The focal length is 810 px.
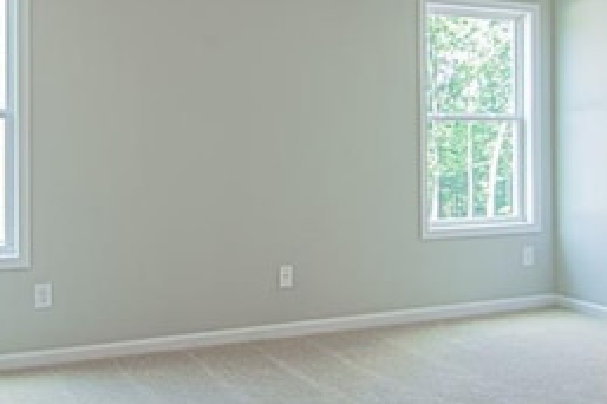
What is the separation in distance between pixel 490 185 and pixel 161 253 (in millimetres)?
2587

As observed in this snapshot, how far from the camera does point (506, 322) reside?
5677 mm

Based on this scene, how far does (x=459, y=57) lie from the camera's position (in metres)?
5.86

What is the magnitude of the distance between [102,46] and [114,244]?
1.15 metres

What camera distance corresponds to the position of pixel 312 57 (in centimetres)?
520

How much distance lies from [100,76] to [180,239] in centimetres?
107

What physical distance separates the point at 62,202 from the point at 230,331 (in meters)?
1.31

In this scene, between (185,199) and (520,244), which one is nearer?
(185,199)

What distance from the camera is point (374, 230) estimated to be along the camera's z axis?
550 centimetres

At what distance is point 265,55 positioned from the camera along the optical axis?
5036 mm

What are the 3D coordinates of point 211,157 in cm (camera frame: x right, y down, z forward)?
(-57, -28, 491)

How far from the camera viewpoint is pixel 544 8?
605 cm

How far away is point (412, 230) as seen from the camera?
5639 mm

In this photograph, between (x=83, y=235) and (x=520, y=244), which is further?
(x=520, y=244)

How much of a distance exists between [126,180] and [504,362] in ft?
7.82

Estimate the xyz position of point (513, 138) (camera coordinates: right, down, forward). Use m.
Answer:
(1.56, -0.49, 6.12)

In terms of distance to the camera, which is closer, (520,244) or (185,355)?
(185,355)

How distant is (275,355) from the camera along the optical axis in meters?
4.77

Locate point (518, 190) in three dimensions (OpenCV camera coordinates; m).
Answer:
(1.60, -0.10, 6.16)

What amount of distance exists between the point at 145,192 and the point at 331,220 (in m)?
1.29

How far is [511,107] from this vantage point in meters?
6.11
